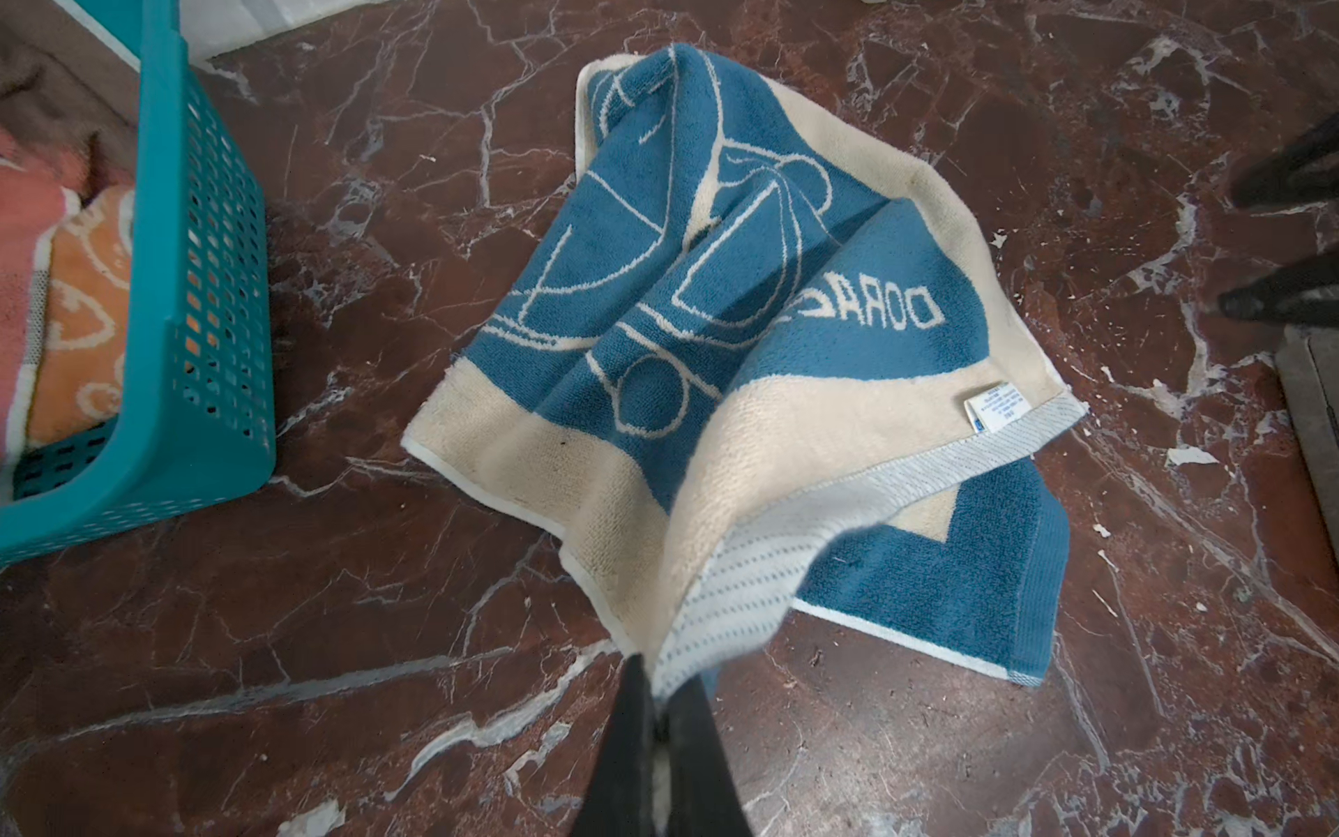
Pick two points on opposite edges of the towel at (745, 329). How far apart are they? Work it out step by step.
Real size ≈ 31.2 cm
Edges: (547, 530), (915, 158)
Size in the image = √((915 - 547)² + (530 - 158)²) = 523 px
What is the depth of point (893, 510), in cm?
20.1
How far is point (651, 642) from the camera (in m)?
0.090
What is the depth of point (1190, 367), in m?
0.284
